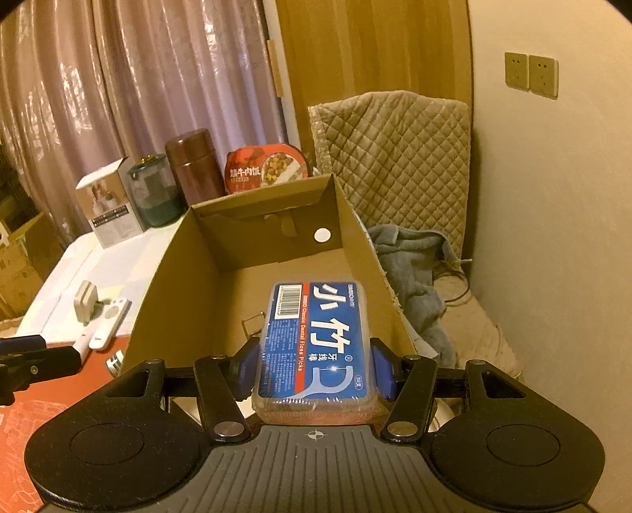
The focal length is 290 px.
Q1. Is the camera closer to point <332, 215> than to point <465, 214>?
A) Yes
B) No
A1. A

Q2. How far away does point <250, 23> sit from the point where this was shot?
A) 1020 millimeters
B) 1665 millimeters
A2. A

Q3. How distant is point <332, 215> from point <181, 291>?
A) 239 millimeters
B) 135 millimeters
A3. A

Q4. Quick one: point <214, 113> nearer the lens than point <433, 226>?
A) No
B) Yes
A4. A

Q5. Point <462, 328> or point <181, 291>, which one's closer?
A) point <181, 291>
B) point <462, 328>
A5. A

